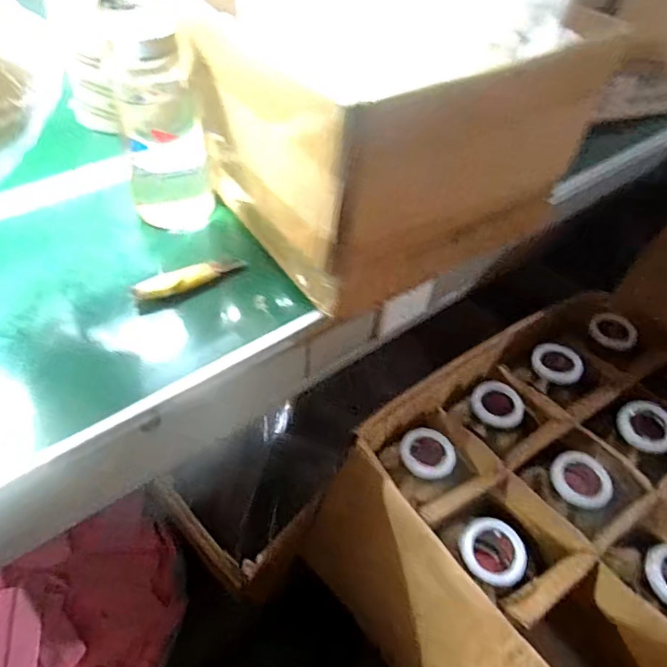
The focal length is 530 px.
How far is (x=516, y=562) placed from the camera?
51.0 centimetres

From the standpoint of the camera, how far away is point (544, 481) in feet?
1.913

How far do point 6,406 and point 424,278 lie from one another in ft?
1.337

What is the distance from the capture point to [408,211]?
43.7 cm

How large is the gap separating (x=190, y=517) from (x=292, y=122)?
0.454 m

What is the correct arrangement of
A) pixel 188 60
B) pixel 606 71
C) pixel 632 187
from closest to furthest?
pixel 606 71 → pixel 188 60 → pixel 632 187

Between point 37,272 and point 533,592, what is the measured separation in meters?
0.573

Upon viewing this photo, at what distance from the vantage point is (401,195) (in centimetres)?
41.7

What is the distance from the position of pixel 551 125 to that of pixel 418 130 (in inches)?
6.29

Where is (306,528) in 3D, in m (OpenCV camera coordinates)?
(-0.035, 0.245, 0.665)

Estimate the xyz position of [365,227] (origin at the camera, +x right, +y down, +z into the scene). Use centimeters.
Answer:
(2.5, -8.5, 42.0)

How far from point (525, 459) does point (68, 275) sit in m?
0.521

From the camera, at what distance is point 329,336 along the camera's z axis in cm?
59.8

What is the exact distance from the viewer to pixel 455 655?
1.679 feet

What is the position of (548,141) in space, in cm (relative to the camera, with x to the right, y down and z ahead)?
(19.3, -17.3, 48.2)

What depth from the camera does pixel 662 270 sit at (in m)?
0.726

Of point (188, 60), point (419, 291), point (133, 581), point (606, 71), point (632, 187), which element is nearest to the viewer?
point (606, 71)

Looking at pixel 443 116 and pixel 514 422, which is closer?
pixel 443 116

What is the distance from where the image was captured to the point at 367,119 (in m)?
0.345

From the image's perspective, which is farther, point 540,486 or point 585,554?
point 540,486

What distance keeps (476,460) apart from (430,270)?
214mm

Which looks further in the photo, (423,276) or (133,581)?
(133,581)

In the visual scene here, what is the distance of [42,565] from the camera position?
2.393 ft
